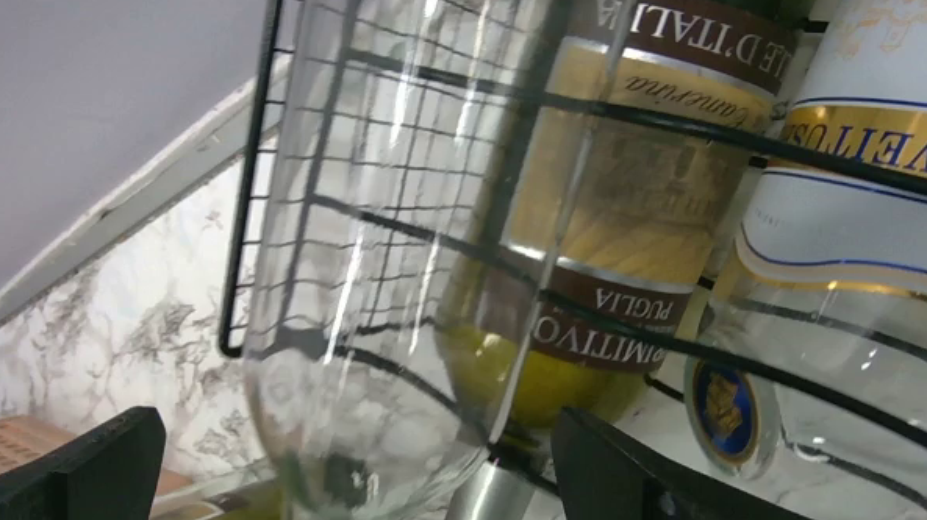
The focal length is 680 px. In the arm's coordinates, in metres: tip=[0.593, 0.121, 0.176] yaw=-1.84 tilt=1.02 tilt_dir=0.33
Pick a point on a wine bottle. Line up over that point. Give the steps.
Wine bottle: at (879, 284)
Where the gripper would land: (381, 418)
Gap right in the picture ≈ 0.085 m
Gap up in the picture ≈ 0.030 m
Picture right, in the arm's axes = (cos(yaw), sin(yaw)) = (cos(-1.84), sin(-1.84)) = (-0.266, -0.964)
Picture up, in the arm's axes = (-sin(yaw), cos(yaw)) = (0.964, -0.266)
Move = gap right × picture right + gap up × picture up = 0.085 × (-0.266, -0.964) + 0.030 × (0.964, -0.266) = (0.006, -0.090) m
Goal = tip + move = (0.593, 0.121) + (0.006, -0.090) = (0.599, 0.031) m
Distance to move = √(0.006² + (-0.090)²) = 0.090 m
Lined up already (within 0.02 m)? 0.090 ≥ 0.02, so no
